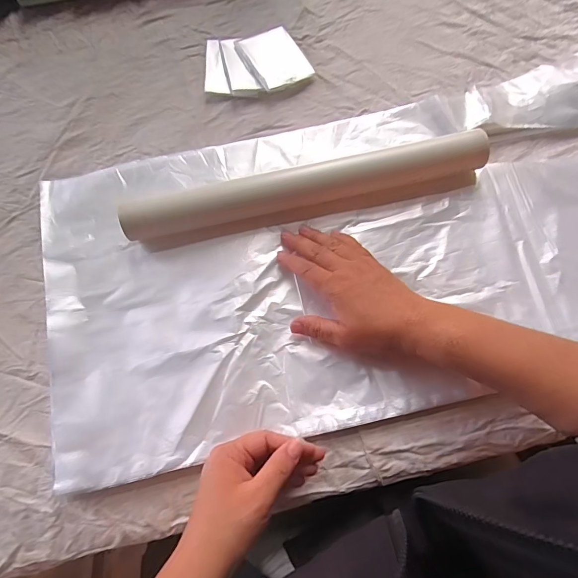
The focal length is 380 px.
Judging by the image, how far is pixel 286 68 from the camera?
0.45m

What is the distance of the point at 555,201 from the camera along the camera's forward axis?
1.263ft

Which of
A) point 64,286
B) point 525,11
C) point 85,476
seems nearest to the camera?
point 85,476

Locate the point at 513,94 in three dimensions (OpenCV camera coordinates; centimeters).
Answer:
(24.5, -21.3, 41.4)

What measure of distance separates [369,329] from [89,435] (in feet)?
0.84

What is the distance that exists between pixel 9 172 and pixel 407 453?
20.15 inches

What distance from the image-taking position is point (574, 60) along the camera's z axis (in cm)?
42.3

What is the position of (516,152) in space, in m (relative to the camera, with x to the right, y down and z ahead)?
(0.250, -0.150, 0.417)

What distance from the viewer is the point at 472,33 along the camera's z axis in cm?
47.0

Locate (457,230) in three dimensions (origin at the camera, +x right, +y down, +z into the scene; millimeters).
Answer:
(169, -59, 380)

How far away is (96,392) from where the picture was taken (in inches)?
13.55

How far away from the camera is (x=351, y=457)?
0.33 m

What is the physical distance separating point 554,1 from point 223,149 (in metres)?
0.46

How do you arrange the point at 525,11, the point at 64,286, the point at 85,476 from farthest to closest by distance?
the point at 525,11, the point at 64,286, the point at 85,476

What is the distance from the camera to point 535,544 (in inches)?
5.95

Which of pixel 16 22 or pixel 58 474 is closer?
pixel 58 474

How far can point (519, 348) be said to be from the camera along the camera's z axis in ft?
0.89

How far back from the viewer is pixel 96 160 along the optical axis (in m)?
0.43

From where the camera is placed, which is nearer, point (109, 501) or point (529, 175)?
point (109, 501)

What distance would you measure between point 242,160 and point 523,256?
11.83 inches

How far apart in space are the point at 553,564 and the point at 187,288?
12.68 inches

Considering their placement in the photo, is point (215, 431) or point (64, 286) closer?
point (215, 431)

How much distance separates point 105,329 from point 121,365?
0.04 meters
